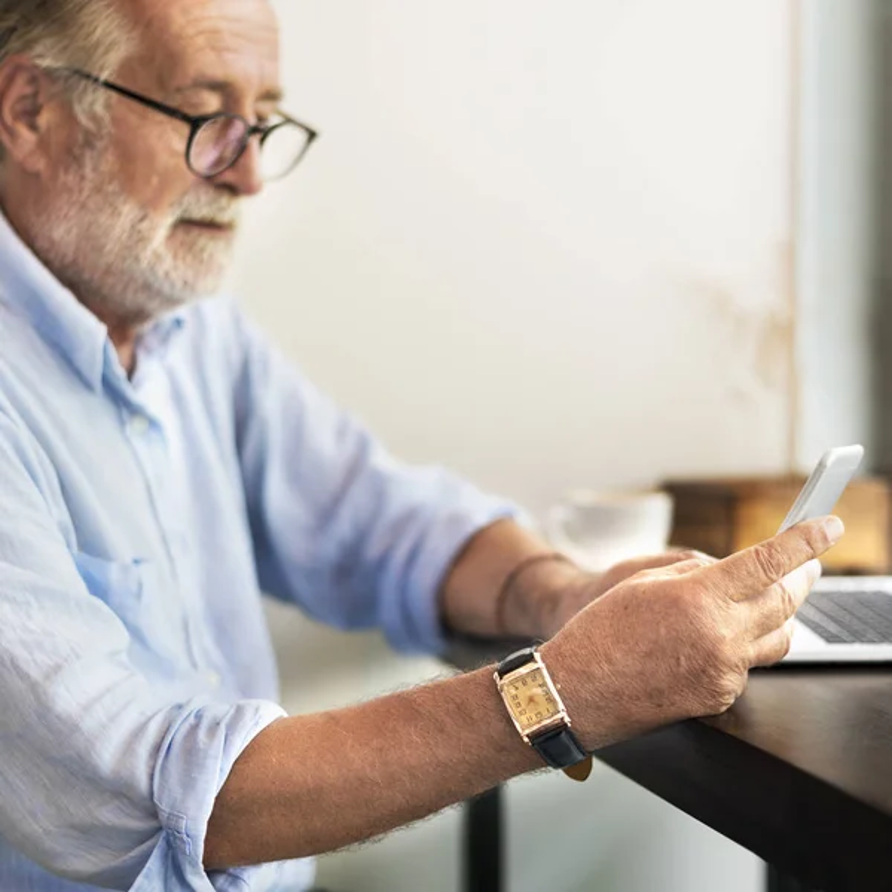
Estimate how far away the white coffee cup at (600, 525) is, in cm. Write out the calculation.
Edges: (544, 528), (671, 528)
True size ≈ 15.1 cm
Size in the image = 671 − 544 = 127 px
Focal length ≈ 1280 px
Depth = focal length × true size ÷ size in the image = 1280 × 15.1 ÷ 127 = 152.2 cm
